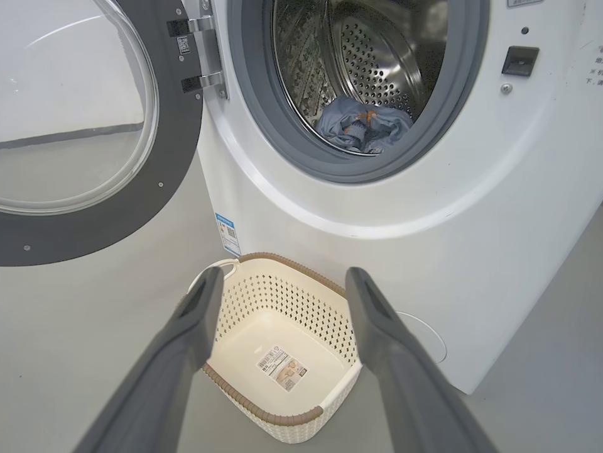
The real-world distance between the drum @ (375, 56) and the grey gasket @ (249, 94) is approximately 28.0 centimetres.
As the crow flies, the clothes @ (362, 126) to the spot at pixel (571, 53) is 30.1 centimetres.
The photo places the drum @ (375, 56) at a depth of 58.1 centimetres.
Seen from the camera, the clothes @ (362, 126) lie at a depth of 50.1 centimetres.
From the viewpoint of this photo, the grey gasket @ (249, 94) is 44.5 centimetres away.
The spot at pixel (80, 34) sits 31.4 centimetres from the camera.
Seen from the camera, the spot at pixel (571, 53) lies at a depth of 21.6 centimetres.
